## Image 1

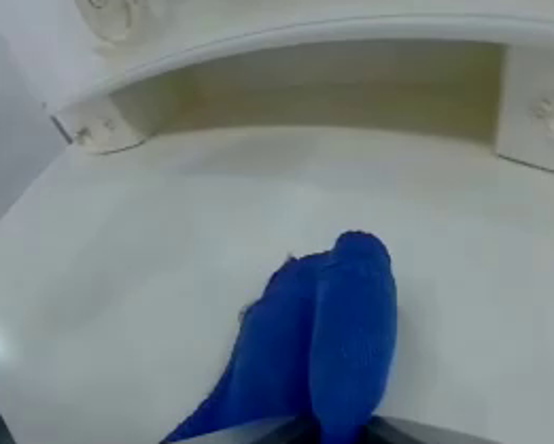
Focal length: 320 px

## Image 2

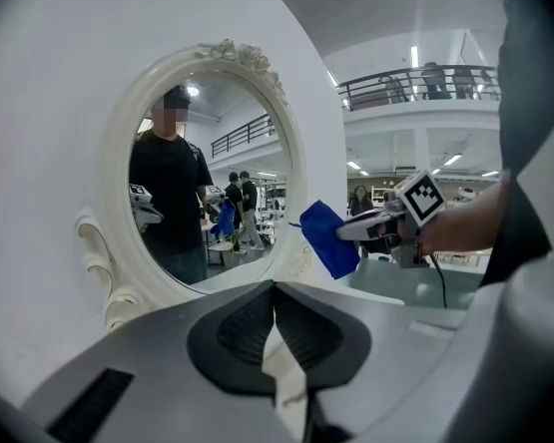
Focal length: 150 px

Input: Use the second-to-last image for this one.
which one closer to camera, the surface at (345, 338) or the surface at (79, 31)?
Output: the surface at (345, 338)
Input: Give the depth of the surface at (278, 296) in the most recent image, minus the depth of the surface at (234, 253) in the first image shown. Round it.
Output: -11 cm
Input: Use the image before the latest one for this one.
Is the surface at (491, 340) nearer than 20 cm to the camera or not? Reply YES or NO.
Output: YES
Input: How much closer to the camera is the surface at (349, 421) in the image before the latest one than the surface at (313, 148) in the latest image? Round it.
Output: 50 cm
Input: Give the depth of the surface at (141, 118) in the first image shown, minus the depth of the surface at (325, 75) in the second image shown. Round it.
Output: -37 cm
